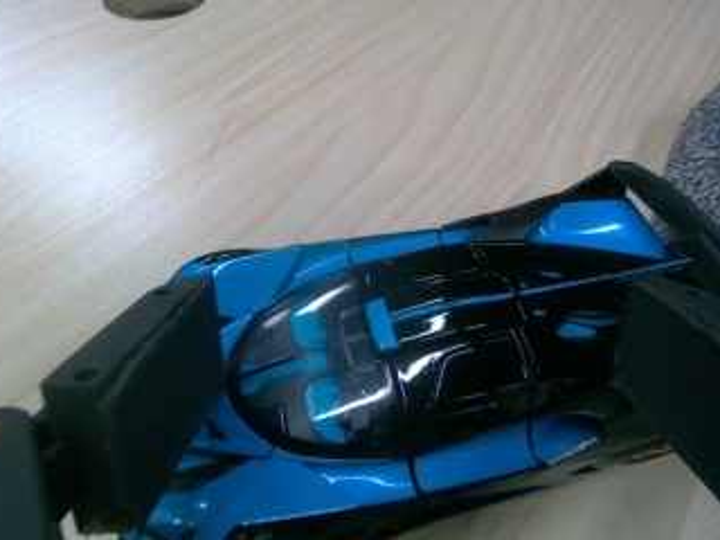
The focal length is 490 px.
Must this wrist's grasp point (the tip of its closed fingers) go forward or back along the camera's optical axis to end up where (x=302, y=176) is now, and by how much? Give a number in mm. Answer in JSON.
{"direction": "forward", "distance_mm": 56}

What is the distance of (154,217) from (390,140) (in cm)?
8.7

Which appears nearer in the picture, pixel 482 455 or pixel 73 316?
pixel 482 455

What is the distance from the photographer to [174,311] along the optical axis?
0.261 ft

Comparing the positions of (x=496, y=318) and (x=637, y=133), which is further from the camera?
(x=637, y=133)

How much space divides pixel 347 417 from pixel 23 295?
10.4 cm

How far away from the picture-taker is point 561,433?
9.4 centimetres

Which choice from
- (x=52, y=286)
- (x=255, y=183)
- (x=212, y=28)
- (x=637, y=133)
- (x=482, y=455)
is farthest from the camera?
(x=212, y=28)

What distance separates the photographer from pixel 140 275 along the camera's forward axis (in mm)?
142

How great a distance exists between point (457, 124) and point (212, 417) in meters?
0.15

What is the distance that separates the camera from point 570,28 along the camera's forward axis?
0.24m

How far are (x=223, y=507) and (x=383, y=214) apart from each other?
103mm

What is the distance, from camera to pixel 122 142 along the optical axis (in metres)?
0.18

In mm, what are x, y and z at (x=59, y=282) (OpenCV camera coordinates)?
(-85, 4, 140)

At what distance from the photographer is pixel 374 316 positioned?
0.10 metres

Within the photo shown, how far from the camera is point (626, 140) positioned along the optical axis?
189mm

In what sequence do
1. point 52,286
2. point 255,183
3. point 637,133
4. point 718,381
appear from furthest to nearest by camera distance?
1. point 637,133
2. point 255,183
3. point 52,286
4. point 718,381

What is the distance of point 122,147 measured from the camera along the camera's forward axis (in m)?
0.17

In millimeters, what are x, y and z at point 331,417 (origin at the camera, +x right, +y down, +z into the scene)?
(-5, 28, 93)

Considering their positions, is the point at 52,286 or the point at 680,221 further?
the point at 52,286

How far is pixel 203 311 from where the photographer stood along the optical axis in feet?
0.28

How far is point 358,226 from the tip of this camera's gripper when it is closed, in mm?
50

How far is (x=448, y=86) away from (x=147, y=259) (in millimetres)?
139

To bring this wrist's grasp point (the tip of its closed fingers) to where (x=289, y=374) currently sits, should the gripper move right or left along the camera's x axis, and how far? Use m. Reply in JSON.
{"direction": "left", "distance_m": 0.027}

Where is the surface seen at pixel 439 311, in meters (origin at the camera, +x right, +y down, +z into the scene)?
(0.016, 0.008, 0.097)

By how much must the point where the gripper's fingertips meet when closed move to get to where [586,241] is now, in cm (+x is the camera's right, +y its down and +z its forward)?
(4.3, -1.4, 0.6)

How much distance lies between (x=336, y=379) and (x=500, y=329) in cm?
3.4
